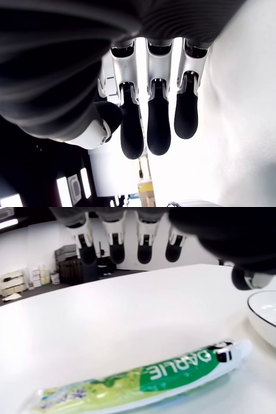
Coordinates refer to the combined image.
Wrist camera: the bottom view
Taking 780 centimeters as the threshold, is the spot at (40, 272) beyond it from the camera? no
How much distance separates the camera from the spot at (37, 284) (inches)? 183.8 inches
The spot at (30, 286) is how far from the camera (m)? 4.546 meters
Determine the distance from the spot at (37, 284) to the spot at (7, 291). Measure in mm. 1040 millimeters
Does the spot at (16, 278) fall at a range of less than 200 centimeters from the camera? no
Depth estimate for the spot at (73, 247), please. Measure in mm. 4195 millimeters
